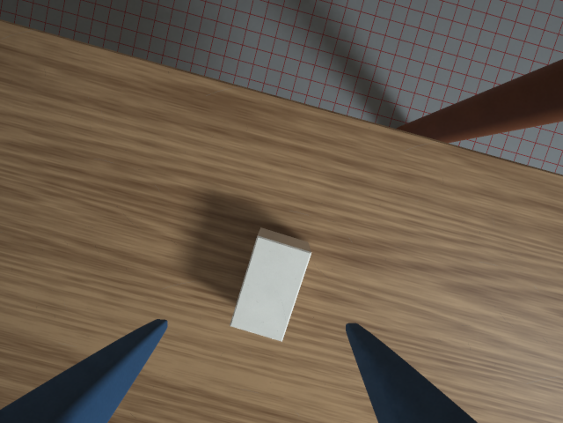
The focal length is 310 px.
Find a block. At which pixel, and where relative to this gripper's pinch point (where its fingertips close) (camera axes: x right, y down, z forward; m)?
[271, 284], offset (0.003, 0.009, 0.126)

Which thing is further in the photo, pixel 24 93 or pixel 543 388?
pixel 543 388

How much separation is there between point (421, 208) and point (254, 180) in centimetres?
17.1

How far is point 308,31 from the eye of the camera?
106.2 centimetres

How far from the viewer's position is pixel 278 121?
1.003 ft

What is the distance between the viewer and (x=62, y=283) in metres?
0.327

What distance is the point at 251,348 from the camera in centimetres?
33.4

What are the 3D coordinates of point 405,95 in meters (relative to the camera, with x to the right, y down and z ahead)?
(0.433, -0.402, 1.085)

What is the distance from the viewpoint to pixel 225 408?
342mm

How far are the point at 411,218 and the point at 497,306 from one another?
132mm

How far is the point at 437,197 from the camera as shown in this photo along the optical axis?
0.313 m

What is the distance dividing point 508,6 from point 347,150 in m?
1.196

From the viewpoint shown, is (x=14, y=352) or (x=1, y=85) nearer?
(x=1, y=85)

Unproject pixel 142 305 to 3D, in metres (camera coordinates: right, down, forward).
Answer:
(-0.146, 0.099, 0.329)

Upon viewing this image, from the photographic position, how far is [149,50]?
3.521 ft

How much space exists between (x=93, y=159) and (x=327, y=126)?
0.235 m

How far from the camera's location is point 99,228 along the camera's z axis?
0.319m
